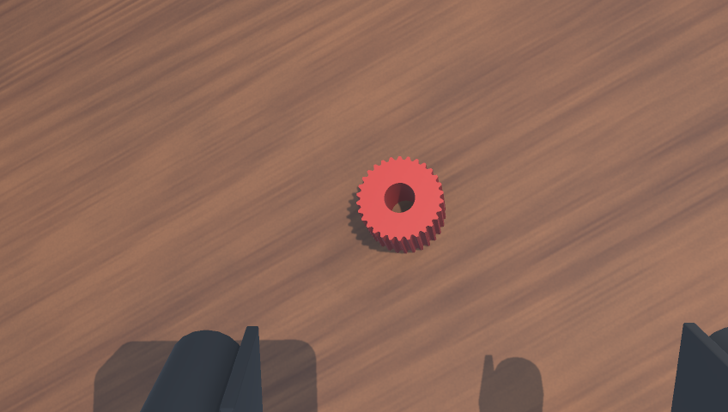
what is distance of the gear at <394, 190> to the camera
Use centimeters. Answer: 21.2 centimeters.
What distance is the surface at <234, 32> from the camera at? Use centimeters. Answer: Close to 25.0 centimeters.
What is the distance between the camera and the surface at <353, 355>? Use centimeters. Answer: Roughly 21.5 centimeters from the viewpoint.
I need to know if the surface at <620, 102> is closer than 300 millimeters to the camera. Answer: Yes
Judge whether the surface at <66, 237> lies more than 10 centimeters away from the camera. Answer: Yes
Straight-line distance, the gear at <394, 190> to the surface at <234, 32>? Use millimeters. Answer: Looks like 89 millimeters.
